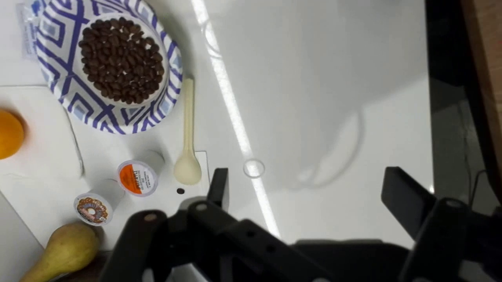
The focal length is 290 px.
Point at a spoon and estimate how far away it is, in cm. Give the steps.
Pixel: (188, 135)
Edges: (187, 78), (187, 185)
Size in pixels = 185 - 78 = 107 px
Physical size ≈ 14.0 cm
Depth = focal length · physical size / size in pixels = 290 · 14.0 / 107 = 37.9 cm
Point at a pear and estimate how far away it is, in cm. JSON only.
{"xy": [72, 246], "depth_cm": 39.4}
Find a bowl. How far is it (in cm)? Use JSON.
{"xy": [72, 87], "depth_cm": 32.8}
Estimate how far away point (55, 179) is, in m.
0.408
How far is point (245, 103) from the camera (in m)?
0.339
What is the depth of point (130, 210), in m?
0.420
